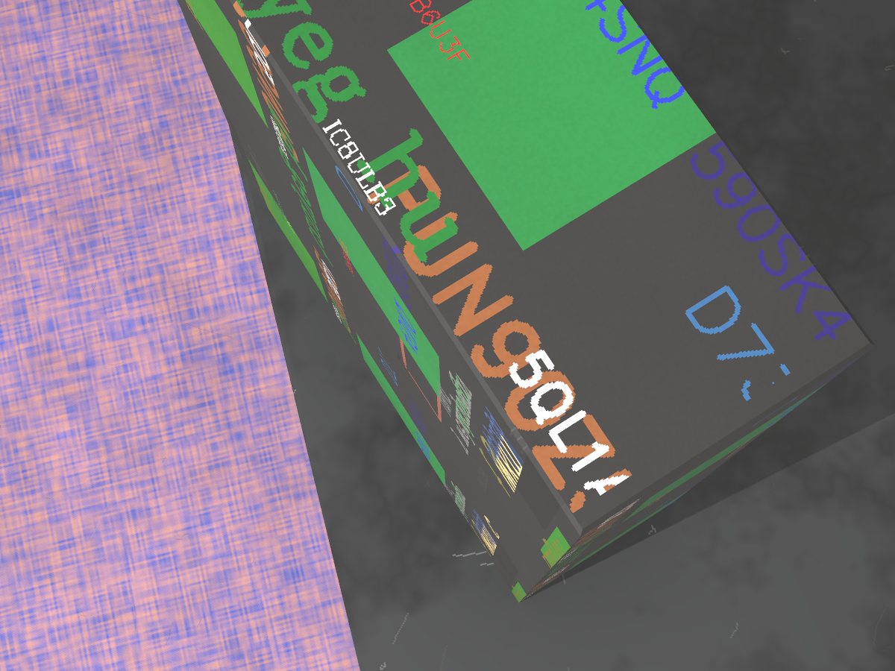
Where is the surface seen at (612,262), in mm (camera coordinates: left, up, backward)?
(-27, 12, -222)

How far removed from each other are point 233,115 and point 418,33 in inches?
5.61

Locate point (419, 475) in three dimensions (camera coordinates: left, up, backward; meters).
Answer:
(0.009, -0.044, -0.427)

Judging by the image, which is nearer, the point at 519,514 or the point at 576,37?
the point at 576,37

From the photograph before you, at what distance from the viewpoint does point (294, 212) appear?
0.358 m

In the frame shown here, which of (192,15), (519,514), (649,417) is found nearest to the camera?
(649,417)

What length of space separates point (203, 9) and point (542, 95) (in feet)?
0.289

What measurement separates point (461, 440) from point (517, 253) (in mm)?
83

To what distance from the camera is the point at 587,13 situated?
233 mm

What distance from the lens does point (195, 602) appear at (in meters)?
1.028

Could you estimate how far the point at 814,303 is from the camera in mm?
220

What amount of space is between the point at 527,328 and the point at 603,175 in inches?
1.14

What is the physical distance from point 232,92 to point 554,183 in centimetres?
12.9

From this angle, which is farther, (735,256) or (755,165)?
(755,165)

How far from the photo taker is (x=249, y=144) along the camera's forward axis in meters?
0.369

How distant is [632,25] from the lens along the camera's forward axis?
9.14 inches

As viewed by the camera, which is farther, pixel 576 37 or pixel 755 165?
pixel 755 165

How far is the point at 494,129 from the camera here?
22.8cm

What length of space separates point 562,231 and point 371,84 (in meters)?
0.041

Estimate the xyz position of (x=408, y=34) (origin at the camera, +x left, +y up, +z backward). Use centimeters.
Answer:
(0.7, 5.1, -23.2)

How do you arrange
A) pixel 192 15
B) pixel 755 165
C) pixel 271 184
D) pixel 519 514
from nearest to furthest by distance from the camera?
pixel 519 514, pixel 192 15, pixel 271 184, pixel 755 165

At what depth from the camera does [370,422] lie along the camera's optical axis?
1.413 ft

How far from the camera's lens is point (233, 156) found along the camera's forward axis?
43.84 inches
